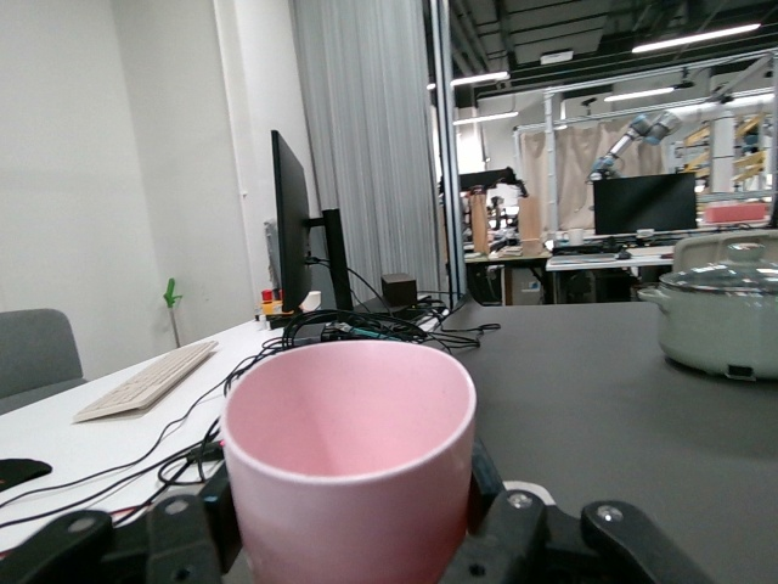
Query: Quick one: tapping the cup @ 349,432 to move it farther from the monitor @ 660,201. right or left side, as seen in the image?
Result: right
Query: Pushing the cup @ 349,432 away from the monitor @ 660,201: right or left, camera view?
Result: left
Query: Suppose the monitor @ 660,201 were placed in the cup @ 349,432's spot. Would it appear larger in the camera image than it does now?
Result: yes
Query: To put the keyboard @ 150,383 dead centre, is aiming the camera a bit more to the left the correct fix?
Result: yes
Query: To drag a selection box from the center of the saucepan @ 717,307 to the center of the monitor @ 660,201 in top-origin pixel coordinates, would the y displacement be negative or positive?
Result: negative
